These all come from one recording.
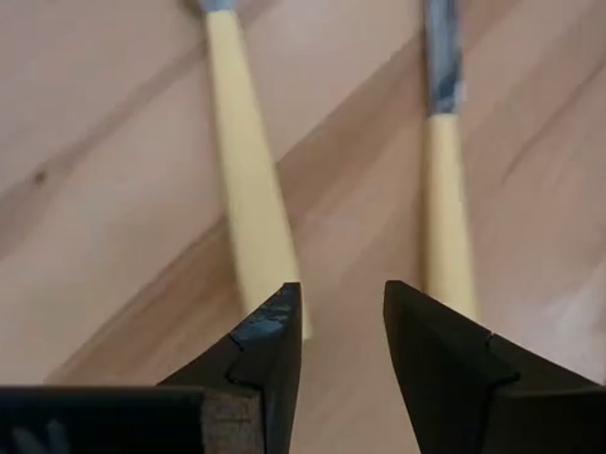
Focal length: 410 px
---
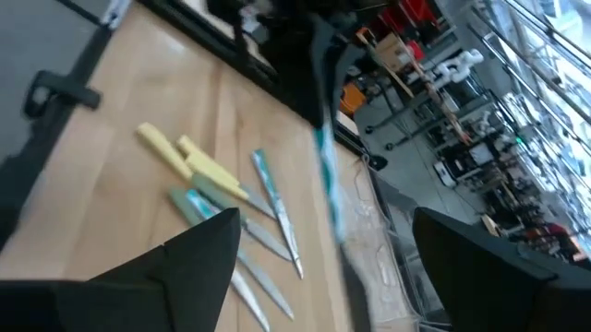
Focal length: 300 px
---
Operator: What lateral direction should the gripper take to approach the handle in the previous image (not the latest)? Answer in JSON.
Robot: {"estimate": "right"}
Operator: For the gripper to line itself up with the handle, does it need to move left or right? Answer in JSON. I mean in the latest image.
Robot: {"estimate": "left"}
